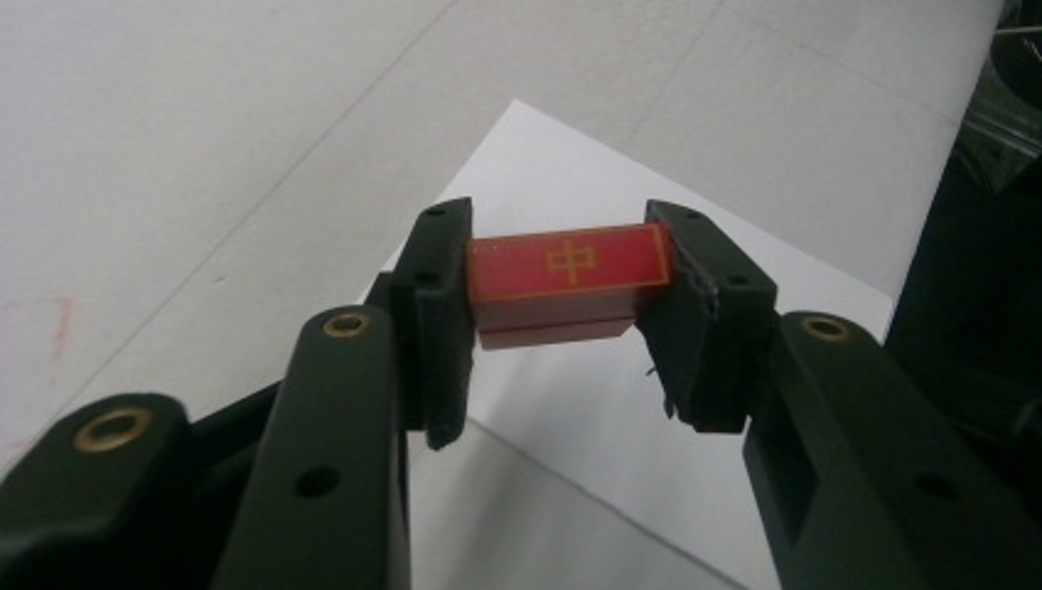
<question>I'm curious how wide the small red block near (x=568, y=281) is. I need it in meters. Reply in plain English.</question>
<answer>The physical width of the small red block near (x=568, y=281) comes out to 0.035 meters.</answer>
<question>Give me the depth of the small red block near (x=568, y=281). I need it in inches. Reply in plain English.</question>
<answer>The distance between the lens and the small red block near (x=568, y=281) is 3.6 inches.</answer>
